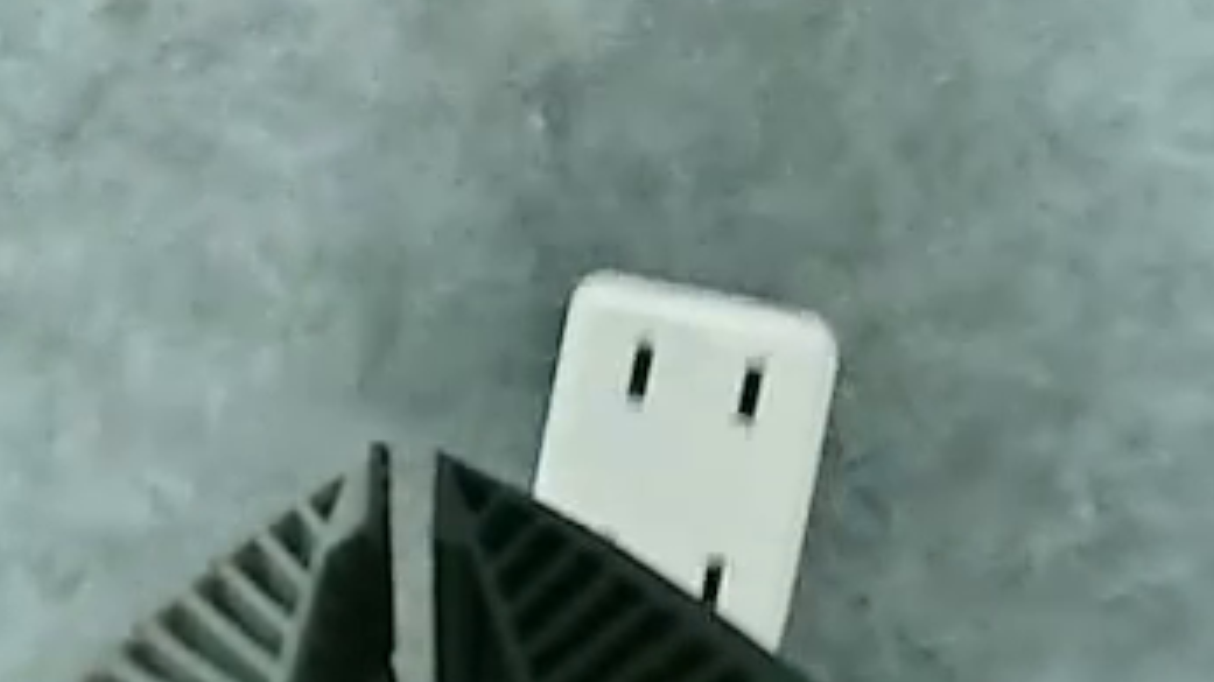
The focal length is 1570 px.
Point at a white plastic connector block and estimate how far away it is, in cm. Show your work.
Location: (690, 403)
Edges: (543, 431), (814, 485)
Span in pixels = sqrt((814 - 543)**2 + (485 - 431)**2) = 276 px
Physical span ~ 3.0 cm
Distance = focal length * physical span / span in pixels = 1570 * 3.0 / 276 = 17.1 cm
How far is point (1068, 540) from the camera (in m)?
0.19
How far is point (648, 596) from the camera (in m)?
0.11
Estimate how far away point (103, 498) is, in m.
0.19
